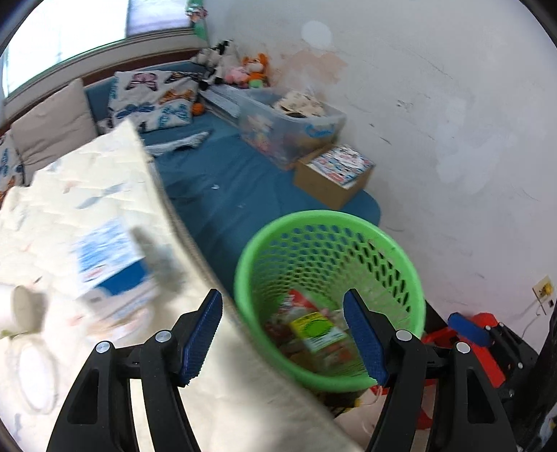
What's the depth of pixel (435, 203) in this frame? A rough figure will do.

668 millimeters

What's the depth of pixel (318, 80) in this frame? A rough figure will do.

852 millimeters

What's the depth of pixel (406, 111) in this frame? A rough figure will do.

622 millimeters

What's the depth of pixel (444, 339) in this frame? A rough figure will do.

670 millimeters

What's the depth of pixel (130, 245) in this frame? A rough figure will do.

153 millimeters

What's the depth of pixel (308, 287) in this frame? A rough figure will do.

483 millimeters

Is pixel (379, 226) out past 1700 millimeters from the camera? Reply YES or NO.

NO

